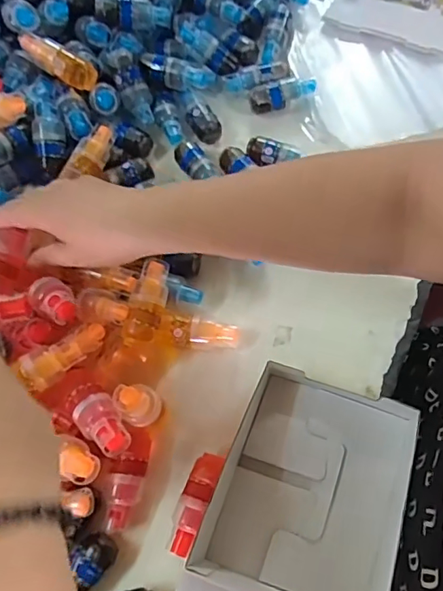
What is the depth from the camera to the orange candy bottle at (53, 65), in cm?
53.7
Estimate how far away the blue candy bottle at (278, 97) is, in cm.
58.7
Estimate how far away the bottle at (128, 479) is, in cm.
42.4
